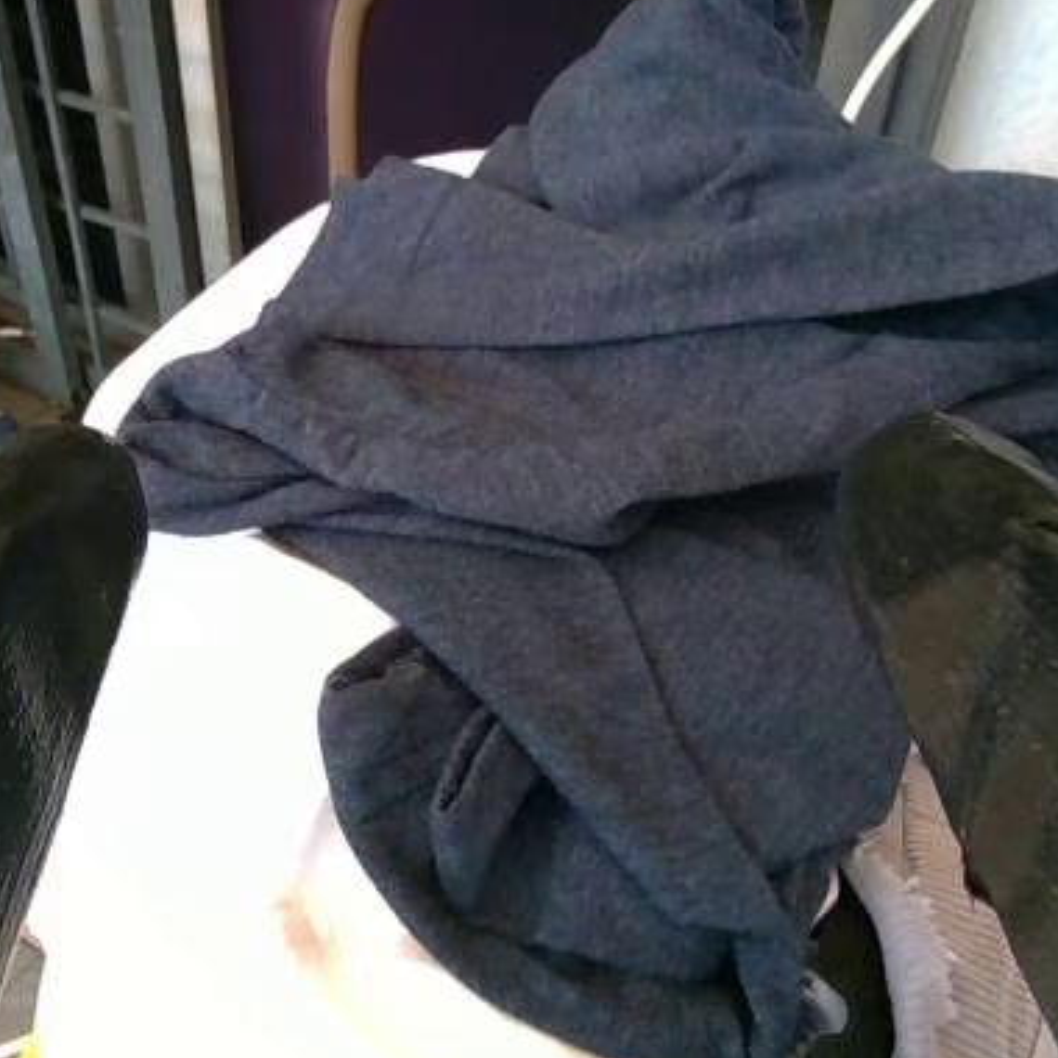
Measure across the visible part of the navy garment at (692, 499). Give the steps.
Actual size ≈ 15.8 cm
Edge pixels: (345, 833), (1028, 177)
Apparent size = √((1028 − 345)² + (833 − 177)²) = 947 px
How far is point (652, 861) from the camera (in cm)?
17.3
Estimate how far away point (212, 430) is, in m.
0.210
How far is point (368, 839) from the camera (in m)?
0.166
